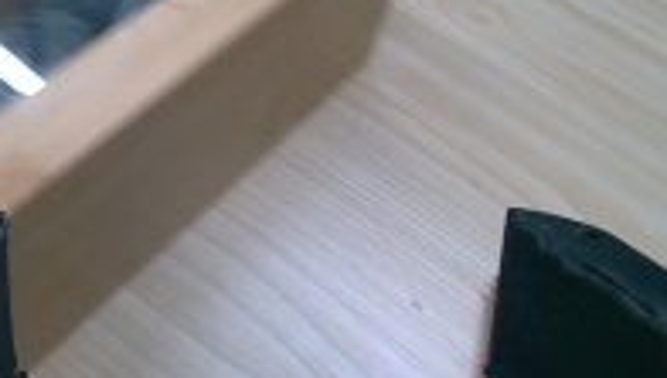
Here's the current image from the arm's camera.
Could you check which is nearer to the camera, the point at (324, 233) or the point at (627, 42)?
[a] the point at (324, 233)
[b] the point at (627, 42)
a

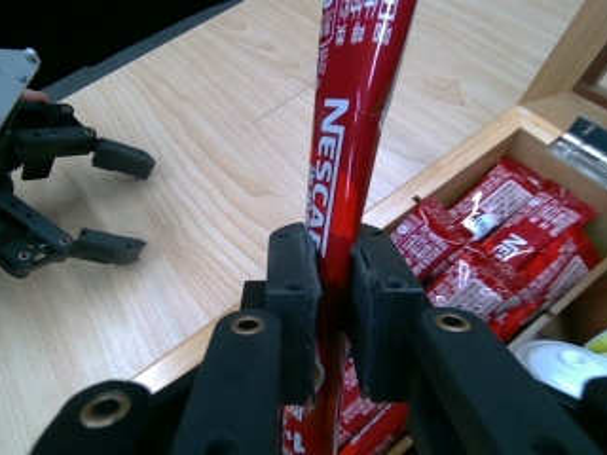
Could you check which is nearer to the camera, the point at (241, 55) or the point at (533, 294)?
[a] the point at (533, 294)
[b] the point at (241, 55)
a

